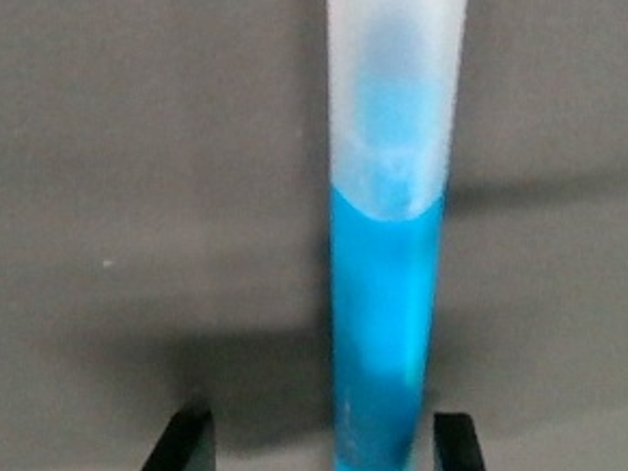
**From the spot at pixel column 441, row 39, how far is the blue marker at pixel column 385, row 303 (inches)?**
1.8 inches or so.

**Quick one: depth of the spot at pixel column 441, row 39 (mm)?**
I'd estimate 94 millimetres.

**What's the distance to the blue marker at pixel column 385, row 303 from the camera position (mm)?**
That's 124 millimetres.

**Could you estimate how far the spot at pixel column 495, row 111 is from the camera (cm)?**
I'd estimate 11.3 centimetres.

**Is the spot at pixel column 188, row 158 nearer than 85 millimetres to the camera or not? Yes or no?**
No.

